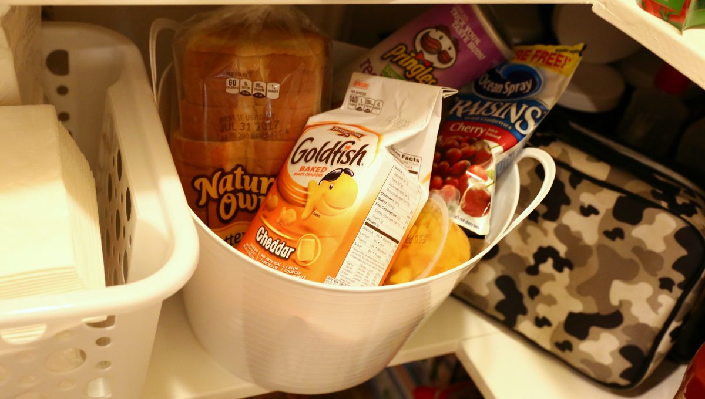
[request] In this image, is the goldfish cracker carton @ 352,184 over 0.5 m away from the camera?
[reply] Yes.
[request] Which is nearer in depth, the craisins bag @ 496,127 or the white plastic tub @ 321,314? Answer in a sentence.
[reply] It looks like the white plastic tub is nearer.
[request] Camera-to-surface at 246,132 range? Answer in a sentence.
[reply] Its depth is about 0.815 m.
[request] Can you tell how far the surface at 579,310 is from the camera? Answer in a sentence.
[reply] The surface at 579,310 sits about 0.889 m away.
[request] is the surface at 655,224 closer than 2 m to the camera
[reply] Yes.
[request] How far does the surface at 530,337 lie from the point of view of this shot? Tell me briefly.
[reply] Around 0.926 m.
